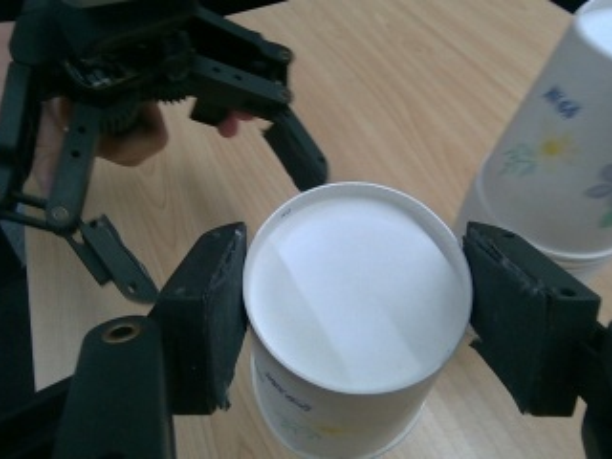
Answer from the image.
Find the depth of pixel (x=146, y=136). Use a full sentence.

The distance between the camera and pixel (x=146, y=136) comes out to 220 mm.

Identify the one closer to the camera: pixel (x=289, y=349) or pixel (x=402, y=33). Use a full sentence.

Weighing pixel (x=289, y=349) against pixel (x=402, y=33) for camera distance, the nearer is pixel (x=289, y=349).

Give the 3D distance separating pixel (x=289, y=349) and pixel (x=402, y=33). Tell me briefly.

The estimated distance from pixel (x=402, y=33) to pixel (x=289, y=349) is 463 mm.

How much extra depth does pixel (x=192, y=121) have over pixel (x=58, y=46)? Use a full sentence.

With pixel (x=58, y=46) set to zero depth, pixel (x=192, y=121) sits at 228 mm.

